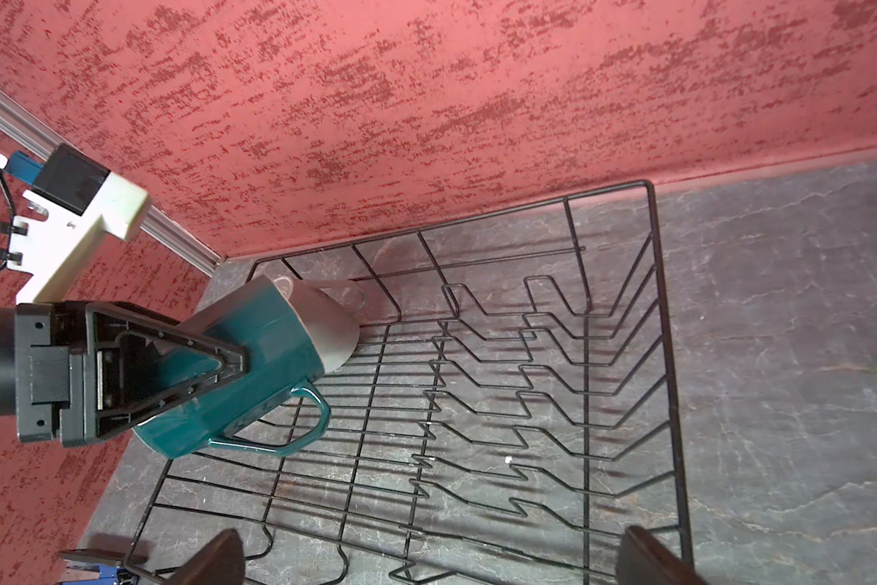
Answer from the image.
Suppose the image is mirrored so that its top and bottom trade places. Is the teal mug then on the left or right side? left
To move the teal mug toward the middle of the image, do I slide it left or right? right
